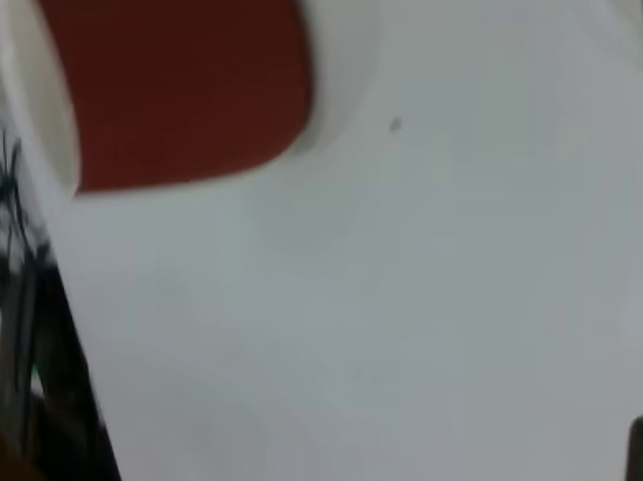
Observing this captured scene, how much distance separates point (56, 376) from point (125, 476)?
0.56 metres

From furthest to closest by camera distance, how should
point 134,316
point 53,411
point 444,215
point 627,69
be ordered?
point 53,411
point 134,316
point 444,215
point 627,69

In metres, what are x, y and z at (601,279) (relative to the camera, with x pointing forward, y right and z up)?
(0.248, 0.069, -0.010)

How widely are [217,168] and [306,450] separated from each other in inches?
6.94

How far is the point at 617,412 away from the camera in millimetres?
257

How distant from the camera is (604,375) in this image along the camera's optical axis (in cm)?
25.8

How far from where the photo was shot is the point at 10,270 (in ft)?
5.95

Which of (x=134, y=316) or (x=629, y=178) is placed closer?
(x=629, y=178)

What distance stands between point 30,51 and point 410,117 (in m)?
0.15

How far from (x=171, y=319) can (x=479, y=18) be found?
408mm

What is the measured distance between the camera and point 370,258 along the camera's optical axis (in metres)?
0.36

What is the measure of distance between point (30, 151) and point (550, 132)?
730mm

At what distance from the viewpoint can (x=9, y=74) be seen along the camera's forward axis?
0.91 metres

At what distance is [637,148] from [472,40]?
0.06 metres

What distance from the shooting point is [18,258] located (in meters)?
1.65

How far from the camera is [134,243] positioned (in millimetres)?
663

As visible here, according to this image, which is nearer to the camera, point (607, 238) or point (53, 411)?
point (607, 238)

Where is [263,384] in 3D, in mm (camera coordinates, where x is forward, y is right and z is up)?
(506, -29, -73)

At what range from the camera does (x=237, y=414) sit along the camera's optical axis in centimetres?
56.2

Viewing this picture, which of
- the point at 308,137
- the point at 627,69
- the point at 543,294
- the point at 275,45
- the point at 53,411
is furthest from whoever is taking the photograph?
the point at 53,411

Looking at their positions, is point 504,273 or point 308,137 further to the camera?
point 308,137

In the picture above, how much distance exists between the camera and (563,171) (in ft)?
0.81

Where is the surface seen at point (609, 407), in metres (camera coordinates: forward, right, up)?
(0.260, 0.075, -0.044)
